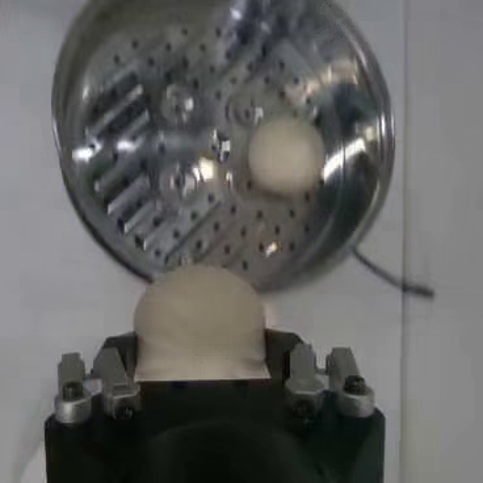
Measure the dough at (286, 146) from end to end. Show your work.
True span ≈ 7.5 cm
Edge pixels: (286, 117), (286, 194)
Span in pixels = 194 - 117 = 77 px
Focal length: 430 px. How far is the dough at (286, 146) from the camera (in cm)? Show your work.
Depth = focal length × true span / span in pixels = 430 × 7.5 / 77 = 41.9 cm
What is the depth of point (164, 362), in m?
0.23
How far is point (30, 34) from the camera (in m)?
0.56
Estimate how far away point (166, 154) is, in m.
0.42
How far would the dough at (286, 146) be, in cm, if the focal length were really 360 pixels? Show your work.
Depth = focal length × true span / span in pixels = 360 × 7.5 / 77 = 35.1 cm
